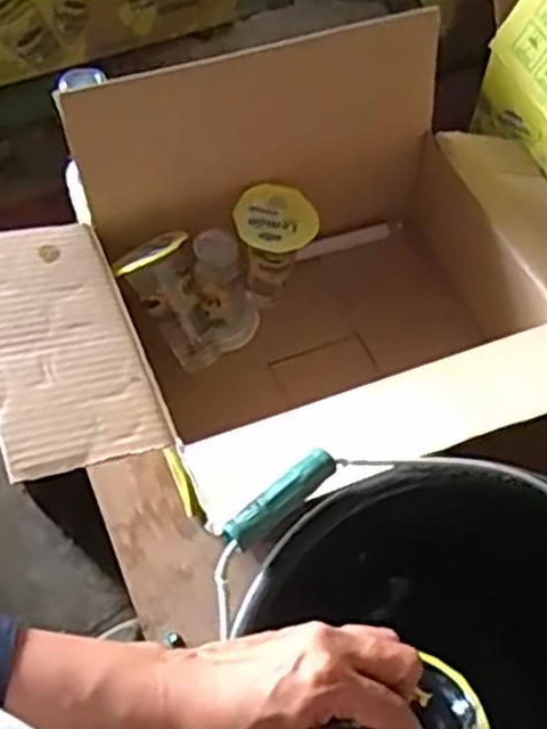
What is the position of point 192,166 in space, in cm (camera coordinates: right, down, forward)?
(-7.2, -17.4, 75.7)

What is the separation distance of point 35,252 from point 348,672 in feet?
1.483

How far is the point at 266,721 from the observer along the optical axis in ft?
1.307

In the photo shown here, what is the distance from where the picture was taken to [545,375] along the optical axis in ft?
2.283

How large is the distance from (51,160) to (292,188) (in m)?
0.327

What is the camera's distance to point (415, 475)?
528 millimetres

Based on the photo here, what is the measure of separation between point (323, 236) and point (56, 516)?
793 mm

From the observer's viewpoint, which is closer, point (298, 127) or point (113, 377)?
point (113, 377)

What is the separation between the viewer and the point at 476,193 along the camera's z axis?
0.767 m

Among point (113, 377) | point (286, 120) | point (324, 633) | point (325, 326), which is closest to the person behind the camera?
point (324, 633)

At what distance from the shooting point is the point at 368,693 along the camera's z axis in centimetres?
40.4

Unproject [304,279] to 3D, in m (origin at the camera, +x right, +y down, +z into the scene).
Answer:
(0.032, -0.087, 0.872)

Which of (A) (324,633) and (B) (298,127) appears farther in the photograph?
(B) (298,127)

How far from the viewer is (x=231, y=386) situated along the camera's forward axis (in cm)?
81.5

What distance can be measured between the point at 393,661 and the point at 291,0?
0.856m

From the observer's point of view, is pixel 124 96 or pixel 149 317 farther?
pixel 149 317

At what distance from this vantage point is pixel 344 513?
1.714ft

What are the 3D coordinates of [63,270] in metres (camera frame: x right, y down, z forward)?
(-0.172, -0.077, 0.707)

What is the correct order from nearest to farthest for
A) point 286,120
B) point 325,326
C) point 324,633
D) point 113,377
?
1. point 324,633
2. point 113,377
3. point 286,120
4. point 325,326

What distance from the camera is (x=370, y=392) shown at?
674 mm

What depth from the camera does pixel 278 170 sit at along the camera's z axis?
31.17 inches

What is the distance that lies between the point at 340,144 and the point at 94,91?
233 millimetres

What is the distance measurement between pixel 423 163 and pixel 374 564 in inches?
16.45
